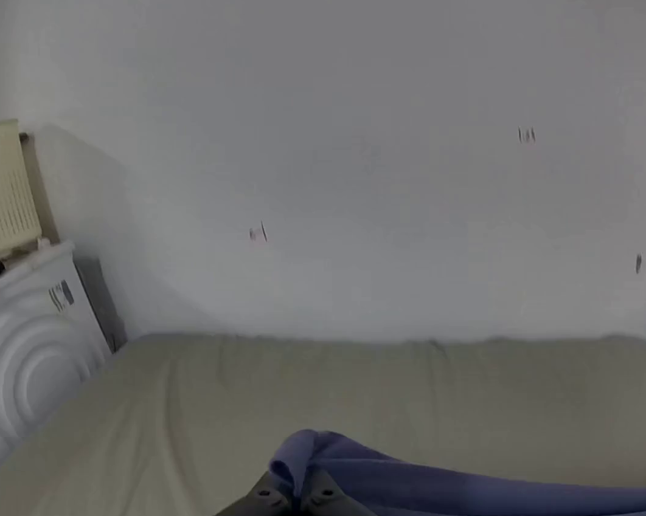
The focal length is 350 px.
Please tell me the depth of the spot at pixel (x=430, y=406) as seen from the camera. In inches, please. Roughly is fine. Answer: The camera is 20 inches from the spot at pixel (x=430, y=406).
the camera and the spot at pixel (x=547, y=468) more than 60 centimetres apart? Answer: Nope.
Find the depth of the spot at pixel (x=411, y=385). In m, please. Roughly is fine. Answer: 0.55 metres or so.
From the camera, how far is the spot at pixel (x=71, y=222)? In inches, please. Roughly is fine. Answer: About 40 inches from the camera.
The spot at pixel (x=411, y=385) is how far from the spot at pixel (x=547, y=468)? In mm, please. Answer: ~267 millimetres
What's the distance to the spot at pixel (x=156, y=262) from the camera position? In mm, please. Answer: The spot at pixel (x=156, y=262) sits about 1001 millimetres away.
